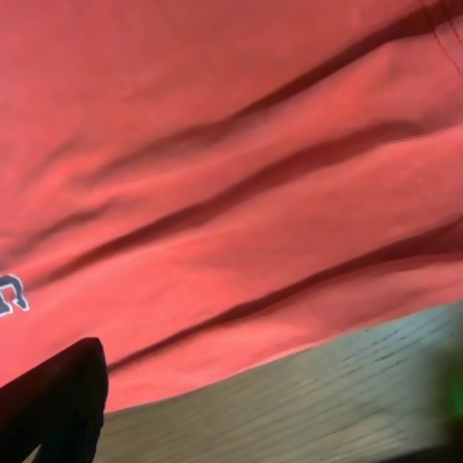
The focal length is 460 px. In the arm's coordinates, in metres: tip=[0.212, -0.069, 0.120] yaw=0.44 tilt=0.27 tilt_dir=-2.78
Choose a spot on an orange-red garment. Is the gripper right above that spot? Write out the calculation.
Orange-red garment: at (206, 156)
Where the gripper would land: (369, 172)
Gap right in the image ~ -0.083 m
Gap up in the image ~ -0.001 m
Image right, in the arm's axes = (cos(yaw), sin(yaw)) = (cos(0.44), sin(0.44)) = (0.905, 0.426)
Image up, in the arm's axes = (-sin(yaw), cos(yaw)) = (-0.426, 0.905)
Move = gap right * image right + gap up * image up = -0.083 * (0.905, 0.426) + (-0.001) * (-0.426, 0.905) = (-0.075, -0.036) m
New position = tip + move = (0.212, -0.069) + (-0.075, -0.036) = (0.137, -0.105) m
Length of the move = sqrt((-0.075)**2 + (-0.036)**2) = 0.083 m
Lined up (within 0.02 m)? 0.083 >= 0.02, so no
